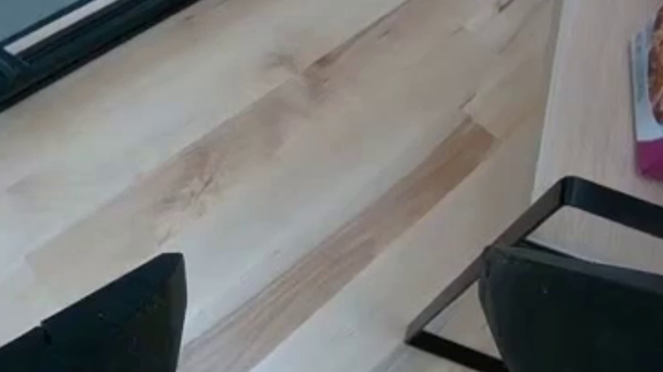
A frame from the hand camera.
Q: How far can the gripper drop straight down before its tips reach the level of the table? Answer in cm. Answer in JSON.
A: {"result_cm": 22.2}
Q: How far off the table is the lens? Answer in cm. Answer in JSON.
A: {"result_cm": 32.6}
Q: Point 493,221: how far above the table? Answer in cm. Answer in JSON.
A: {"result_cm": 0.0}
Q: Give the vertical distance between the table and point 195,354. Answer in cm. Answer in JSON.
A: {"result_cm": 0.0}
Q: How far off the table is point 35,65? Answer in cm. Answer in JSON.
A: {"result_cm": 1.7}
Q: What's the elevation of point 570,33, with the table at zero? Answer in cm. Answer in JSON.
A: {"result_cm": 14.5}
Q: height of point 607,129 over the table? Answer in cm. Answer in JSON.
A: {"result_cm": 14.7}
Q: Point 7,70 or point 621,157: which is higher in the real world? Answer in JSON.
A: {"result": "point 621,157"}
